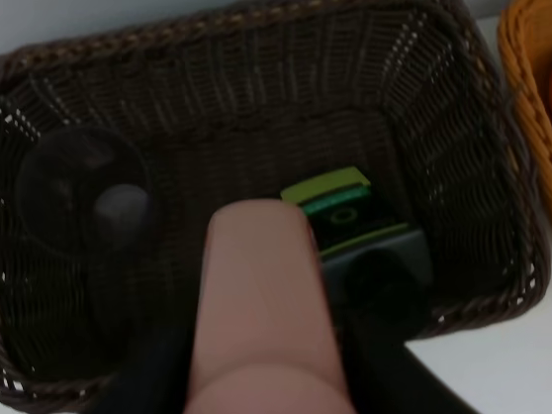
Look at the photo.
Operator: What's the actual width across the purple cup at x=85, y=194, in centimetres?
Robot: 9.2 cm
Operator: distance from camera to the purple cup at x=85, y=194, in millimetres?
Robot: 443 mm
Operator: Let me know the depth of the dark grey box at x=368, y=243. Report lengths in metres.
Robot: 0.352 m
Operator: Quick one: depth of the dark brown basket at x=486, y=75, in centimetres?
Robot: 34.8 cm
